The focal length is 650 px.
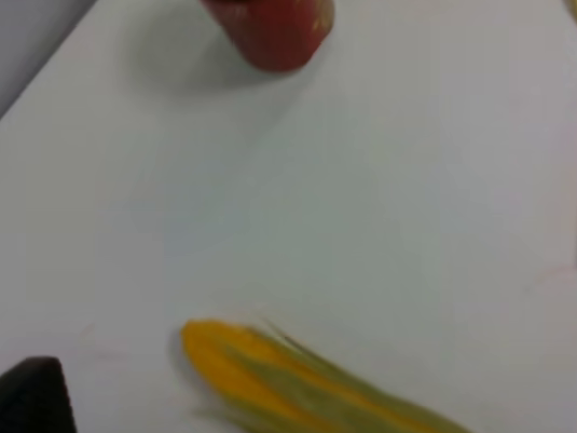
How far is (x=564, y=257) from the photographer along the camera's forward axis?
35.1cm

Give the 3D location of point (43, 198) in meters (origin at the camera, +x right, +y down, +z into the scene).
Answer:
(-0.154, -0.012, 0.421)

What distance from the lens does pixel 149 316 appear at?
393mm

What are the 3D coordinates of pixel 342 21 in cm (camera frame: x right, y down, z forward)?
(3.3, -11.9, 40.2)

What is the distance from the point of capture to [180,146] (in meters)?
0.408

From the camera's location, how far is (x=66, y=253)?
411 mm

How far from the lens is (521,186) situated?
364 millimetres

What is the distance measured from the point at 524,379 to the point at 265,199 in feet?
0.574

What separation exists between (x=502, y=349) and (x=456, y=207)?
0.081 meters

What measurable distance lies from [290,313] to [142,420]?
10.5cm

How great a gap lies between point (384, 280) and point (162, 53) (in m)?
0.201

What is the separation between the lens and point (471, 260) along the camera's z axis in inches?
14.20

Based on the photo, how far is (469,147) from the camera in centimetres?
37.3

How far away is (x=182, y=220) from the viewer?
0.399 m

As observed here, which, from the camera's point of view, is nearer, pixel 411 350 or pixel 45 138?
pixel 411 350

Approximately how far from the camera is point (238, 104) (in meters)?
0.406

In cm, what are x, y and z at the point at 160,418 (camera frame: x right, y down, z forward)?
(-7.4, 11.6, 38.0)

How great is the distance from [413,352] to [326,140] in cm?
13.2

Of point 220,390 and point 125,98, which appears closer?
point 220,390

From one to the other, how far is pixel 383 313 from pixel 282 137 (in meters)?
0.121
